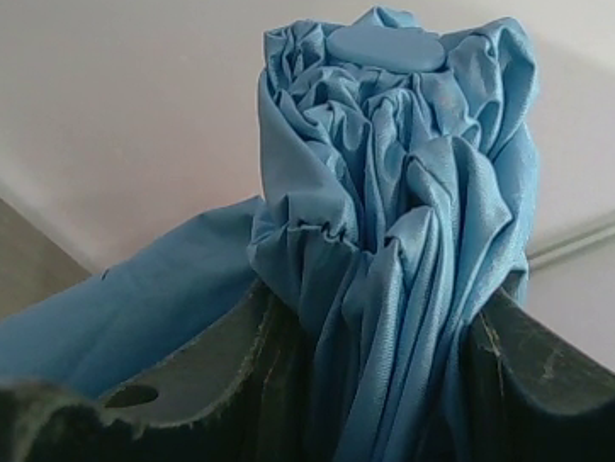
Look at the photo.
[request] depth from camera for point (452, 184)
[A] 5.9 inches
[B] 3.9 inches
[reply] B
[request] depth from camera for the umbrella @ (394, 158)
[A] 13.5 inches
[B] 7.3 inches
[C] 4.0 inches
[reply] C
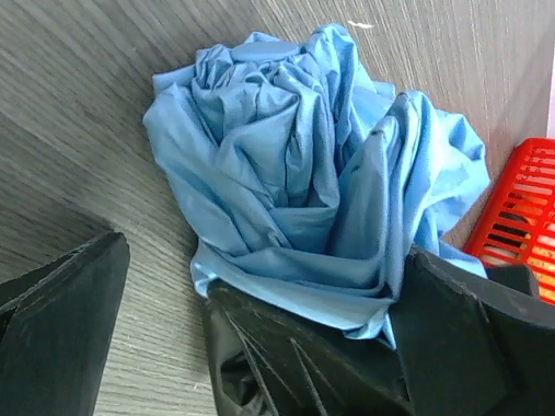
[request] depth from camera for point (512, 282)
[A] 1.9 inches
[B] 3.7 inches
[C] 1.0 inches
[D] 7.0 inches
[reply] D
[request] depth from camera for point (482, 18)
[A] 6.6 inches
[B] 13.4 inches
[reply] B
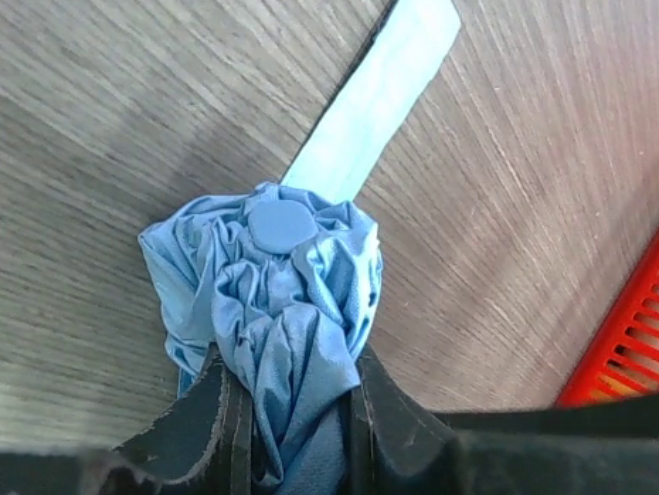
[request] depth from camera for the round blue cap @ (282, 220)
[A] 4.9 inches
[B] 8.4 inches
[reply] A
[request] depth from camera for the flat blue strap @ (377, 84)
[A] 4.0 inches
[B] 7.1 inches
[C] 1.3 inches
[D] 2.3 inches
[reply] B
